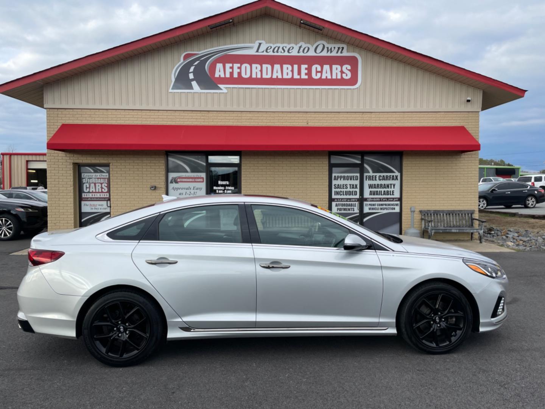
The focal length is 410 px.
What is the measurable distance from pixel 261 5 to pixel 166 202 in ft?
25.9

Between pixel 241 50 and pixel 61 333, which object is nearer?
pixel 61 333

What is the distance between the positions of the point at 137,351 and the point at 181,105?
26.9 ft

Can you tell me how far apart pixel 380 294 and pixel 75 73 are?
999 cm

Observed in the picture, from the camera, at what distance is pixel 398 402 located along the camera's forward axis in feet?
10.2

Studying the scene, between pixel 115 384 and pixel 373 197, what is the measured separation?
355 inches

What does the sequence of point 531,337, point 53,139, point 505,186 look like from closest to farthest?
point 531,337
point 53,139
point 505,186

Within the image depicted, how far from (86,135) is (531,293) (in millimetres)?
9919

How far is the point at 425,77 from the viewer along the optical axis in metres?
11.1

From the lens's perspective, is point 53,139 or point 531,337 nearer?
point 531,337

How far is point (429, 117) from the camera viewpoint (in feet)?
36.4

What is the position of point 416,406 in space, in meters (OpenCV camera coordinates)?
(1.08, 1.51, 3.04)

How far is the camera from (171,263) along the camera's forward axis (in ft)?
12.2

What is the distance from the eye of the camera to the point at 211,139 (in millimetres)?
10094

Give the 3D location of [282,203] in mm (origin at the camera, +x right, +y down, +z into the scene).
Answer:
(96, -6, 4066)

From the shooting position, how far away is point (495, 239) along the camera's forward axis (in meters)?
12.2

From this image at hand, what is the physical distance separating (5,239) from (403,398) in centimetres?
1269

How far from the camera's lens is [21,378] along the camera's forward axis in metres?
3.50

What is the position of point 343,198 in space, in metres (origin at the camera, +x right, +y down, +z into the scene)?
(1.95, -0.16, 11.20)

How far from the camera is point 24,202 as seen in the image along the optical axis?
40.7 feet

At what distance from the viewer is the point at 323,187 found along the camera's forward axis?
11.1 m

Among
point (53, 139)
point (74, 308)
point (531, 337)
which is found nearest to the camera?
point (74, 308)

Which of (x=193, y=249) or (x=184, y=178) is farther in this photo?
(x=184, y=178)
